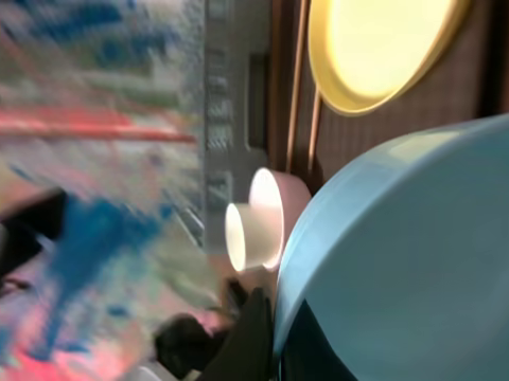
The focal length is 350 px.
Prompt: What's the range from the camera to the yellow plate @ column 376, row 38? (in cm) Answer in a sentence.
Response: The range from the camera to the yellow plate is 27.8cm.

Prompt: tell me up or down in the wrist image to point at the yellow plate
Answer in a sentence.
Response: To be aimed dead at the yellow plate, I should move in my camera view up.

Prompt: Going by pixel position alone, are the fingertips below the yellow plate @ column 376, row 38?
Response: Yes.

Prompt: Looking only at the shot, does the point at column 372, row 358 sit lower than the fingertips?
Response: Yes.

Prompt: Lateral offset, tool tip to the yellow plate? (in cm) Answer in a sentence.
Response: Laterally, the yellow plate lies away from the gripper tips by 8.6cm right.

